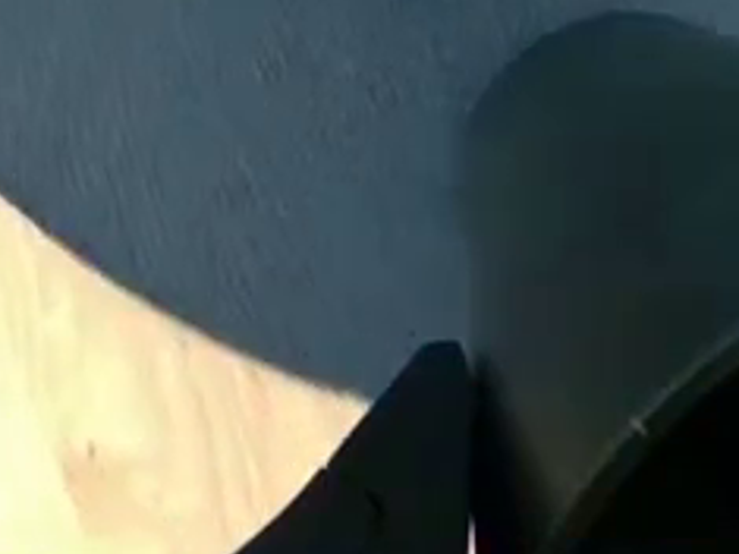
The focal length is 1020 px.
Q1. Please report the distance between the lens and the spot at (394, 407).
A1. about 87 millimetres

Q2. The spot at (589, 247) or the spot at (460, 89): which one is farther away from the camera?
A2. the spot at (460, 89)

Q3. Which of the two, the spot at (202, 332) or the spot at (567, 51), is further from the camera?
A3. the spot at (202, 332)

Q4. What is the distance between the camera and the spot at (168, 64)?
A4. about 207 millimetres

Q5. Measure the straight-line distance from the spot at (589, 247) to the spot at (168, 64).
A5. about 137 millimetres

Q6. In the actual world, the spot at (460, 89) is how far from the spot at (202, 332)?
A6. about 76 millimetres

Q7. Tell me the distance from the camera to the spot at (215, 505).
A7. about 237 millimetres

